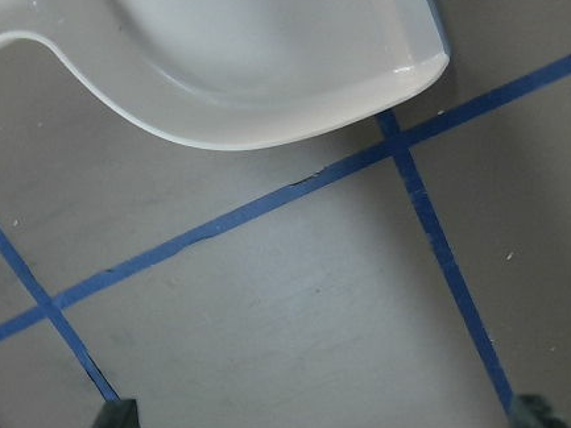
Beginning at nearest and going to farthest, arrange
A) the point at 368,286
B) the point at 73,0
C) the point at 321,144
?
the point at 73,0 → the point at 321,144 → the point at 368,286

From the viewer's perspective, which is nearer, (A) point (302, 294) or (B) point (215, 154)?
(B) point (215, 154)

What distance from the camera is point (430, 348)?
1.267ft

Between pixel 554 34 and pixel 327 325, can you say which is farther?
pixel 327 325

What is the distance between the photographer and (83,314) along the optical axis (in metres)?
0.388

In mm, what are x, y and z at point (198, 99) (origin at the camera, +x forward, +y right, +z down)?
(338, -47, -62)

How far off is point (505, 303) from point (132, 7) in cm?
27.1

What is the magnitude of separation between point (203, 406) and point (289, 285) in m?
0.109

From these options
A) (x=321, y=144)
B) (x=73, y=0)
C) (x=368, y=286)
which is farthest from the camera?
(x=368, y=286)

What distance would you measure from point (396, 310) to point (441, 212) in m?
0.067

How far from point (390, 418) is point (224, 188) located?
19.1 centimetres

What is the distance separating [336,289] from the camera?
1.231ft

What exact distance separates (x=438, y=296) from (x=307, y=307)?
0.080 m

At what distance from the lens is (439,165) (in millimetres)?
347

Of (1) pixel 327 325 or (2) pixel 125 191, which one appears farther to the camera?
(1) pixel 327 325

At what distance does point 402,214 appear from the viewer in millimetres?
358

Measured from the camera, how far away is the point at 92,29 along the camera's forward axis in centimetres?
31.0

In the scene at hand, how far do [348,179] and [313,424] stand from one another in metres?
0.173

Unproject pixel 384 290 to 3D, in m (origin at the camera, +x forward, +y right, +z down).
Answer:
(0.374, 0.060, 0.047)

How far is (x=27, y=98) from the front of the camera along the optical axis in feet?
1.129

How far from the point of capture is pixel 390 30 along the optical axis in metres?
0.322

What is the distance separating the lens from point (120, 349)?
39.6cm

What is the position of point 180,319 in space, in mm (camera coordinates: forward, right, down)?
(387, -67, 67)
